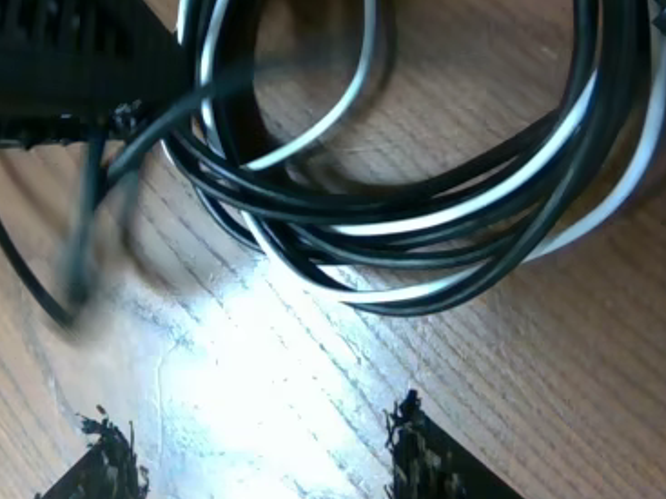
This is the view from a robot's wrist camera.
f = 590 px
(1) Camera distance of the point at <233, 236>? Round it.
Solution: Estimated at 18cm.
(2) Depth reading at the point at <202, 389>? Round it.
Solution: Around 19cm.
(3) Estimate depth: the point at <547, 391>. Round it.
Solution: 16cm from the camera.
(4) closer to camera: the point at <285, 64> or the point at <57, 467>?
Solution: Should be the point at <285, 64>.
